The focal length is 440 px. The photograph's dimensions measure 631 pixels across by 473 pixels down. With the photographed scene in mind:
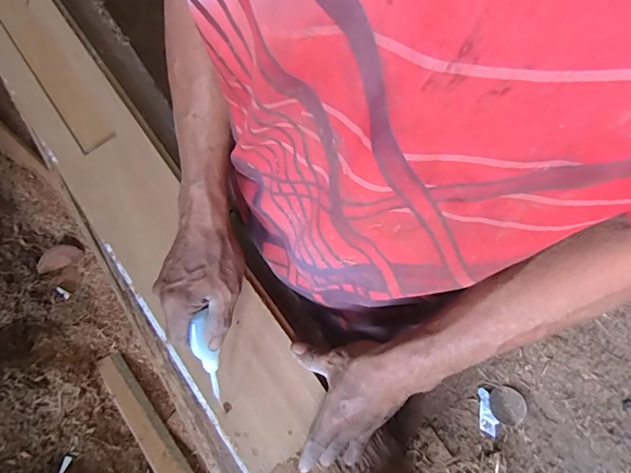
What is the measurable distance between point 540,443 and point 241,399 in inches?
38.67

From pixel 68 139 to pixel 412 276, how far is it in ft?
1.638

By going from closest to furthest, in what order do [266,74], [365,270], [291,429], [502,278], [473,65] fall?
[473,65]
[266,74]
[502,278]
[365,270]
[291,429]

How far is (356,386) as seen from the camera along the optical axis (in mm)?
412

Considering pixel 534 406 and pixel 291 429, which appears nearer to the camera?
pixel 291 429

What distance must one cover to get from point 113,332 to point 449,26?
1.032m

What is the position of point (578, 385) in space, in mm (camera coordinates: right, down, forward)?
(697, 398, 1176)

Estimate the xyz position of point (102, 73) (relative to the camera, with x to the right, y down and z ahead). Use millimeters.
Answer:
(-312, -238, 628)

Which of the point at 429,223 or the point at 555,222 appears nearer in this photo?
the point at 555,222

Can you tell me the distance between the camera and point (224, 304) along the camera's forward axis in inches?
16.08

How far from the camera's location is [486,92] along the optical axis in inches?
7.29

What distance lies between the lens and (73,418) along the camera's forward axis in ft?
2.980

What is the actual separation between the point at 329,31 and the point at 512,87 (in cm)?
9.0

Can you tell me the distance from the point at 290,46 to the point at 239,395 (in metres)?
0.387

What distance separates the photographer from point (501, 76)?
17.7 centimetres

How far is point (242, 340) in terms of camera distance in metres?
0.505

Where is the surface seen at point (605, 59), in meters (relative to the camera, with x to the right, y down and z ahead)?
(0.106, -0.065, 0.162)

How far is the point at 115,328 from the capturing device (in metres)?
1.005

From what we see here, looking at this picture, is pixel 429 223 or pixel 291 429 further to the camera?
pixel 291 429

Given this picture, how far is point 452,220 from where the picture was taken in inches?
11.29

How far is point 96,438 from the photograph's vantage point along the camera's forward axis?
0.910m

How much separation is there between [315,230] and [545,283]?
6.97 inches

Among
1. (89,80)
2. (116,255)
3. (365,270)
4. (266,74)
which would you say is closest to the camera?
(266,74)
